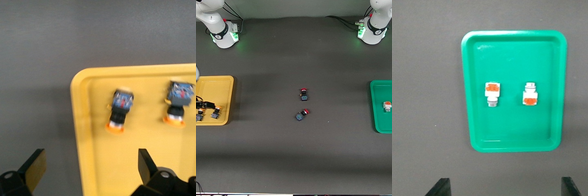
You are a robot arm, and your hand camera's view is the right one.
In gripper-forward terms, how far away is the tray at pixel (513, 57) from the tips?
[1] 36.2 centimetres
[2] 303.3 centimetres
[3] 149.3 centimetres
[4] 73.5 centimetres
1
